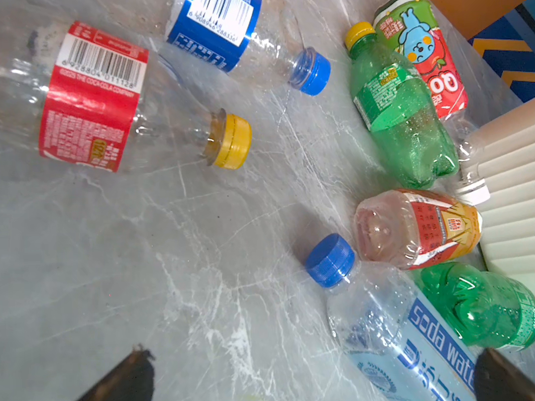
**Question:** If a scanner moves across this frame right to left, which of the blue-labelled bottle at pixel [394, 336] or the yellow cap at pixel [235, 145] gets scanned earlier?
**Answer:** the blue-labelled bottle

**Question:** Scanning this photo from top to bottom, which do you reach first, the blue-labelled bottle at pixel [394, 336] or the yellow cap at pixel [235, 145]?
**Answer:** the yellow cap

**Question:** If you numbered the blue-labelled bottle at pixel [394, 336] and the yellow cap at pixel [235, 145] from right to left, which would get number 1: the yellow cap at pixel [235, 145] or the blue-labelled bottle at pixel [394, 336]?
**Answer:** the blue-labelled bottle

